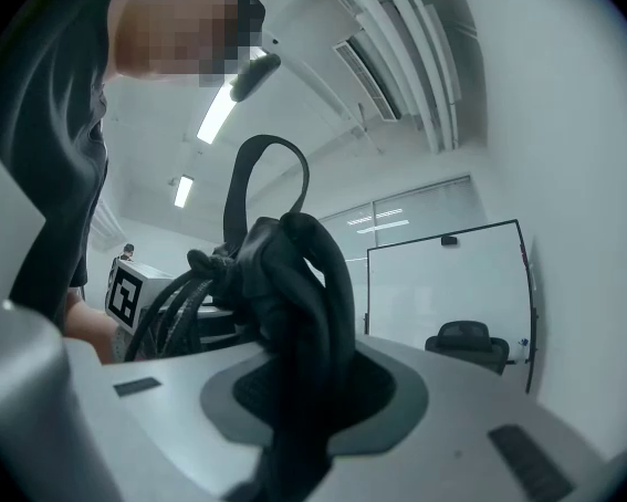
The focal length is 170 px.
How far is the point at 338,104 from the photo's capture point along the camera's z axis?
5.473ft

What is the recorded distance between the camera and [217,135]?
2059 millimetres

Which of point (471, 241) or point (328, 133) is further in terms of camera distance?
point (328, 133)

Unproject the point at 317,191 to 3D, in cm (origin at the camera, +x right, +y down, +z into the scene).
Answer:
(7.0, -96.0, 261.8)

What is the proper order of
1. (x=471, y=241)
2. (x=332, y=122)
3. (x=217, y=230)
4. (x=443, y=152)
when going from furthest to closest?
1. (x=217, y=230)
2. (x=332, y=122)
3. (x=443, y=152)
4. (x=471, y=241)

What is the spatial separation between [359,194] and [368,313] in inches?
57.97

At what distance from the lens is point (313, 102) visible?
166.5 centimetres

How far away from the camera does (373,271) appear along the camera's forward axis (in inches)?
56.25

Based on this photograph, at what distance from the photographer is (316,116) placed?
6.109ft

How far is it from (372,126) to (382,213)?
1425 millimetres

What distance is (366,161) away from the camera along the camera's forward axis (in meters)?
2.077

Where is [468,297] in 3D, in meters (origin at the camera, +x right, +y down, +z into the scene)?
(1.027, 0.313, 0.846)

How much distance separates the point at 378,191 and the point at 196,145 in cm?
292.6

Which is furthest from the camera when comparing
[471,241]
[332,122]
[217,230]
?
[217,230]

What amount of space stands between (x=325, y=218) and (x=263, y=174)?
1.613 metres

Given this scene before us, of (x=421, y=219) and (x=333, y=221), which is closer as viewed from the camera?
(x=421, y=219)

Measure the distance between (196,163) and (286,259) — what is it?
3675mm

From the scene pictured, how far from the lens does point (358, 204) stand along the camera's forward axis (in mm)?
2045

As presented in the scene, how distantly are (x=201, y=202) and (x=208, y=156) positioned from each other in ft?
5.730

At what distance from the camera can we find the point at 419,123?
155.9 cm

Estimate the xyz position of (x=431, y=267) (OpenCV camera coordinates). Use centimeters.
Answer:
(87.5, 11.9, 107.8)

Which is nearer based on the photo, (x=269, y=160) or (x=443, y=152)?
(x=443, y=152)

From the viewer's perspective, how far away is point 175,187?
9.662 feet
